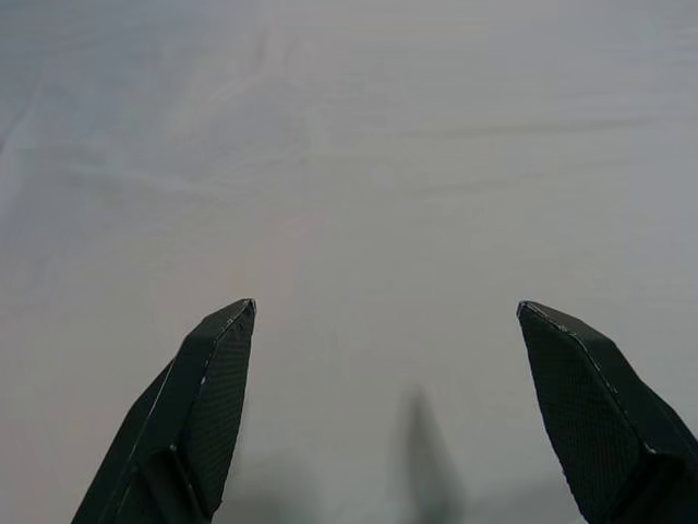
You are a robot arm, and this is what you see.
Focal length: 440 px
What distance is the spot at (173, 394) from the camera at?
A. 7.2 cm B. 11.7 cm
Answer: A
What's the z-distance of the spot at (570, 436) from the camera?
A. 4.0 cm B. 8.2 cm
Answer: B
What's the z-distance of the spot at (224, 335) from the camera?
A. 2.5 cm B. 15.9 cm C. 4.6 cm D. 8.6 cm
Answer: D
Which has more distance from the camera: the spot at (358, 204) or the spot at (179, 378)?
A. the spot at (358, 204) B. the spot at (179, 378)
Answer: A
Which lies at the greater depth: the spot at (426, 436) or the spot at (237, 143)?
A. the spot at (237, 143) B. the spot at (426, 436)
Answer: A
